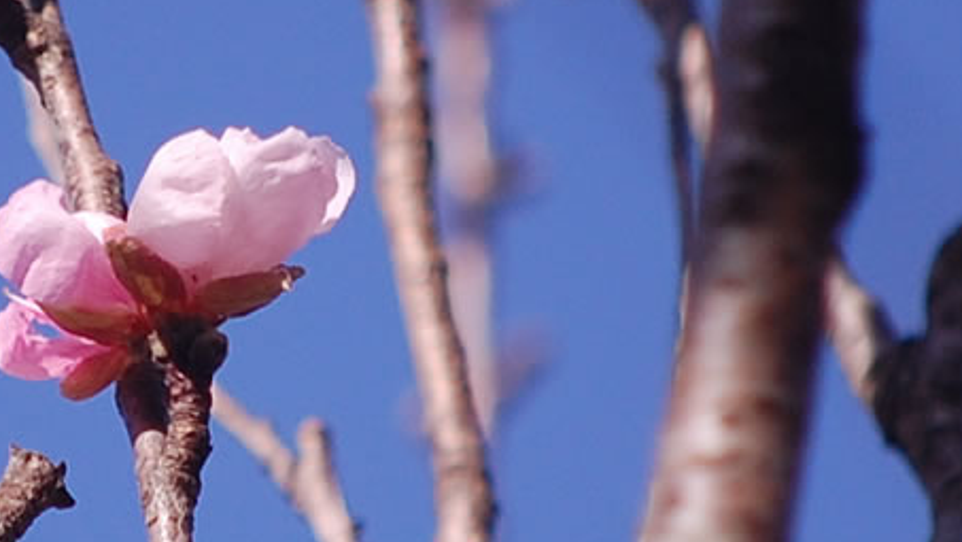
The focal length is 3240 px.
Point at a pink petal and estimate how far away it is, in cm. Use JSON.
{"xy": [238, 198], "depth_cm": 30.5}
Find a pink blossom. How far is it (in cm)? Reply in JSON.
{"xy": [160, 249], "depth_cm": 29.9}
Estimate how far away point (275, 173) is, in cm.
31.0
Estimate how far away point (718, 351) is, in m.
0.175
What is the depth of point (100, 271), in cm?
30.0
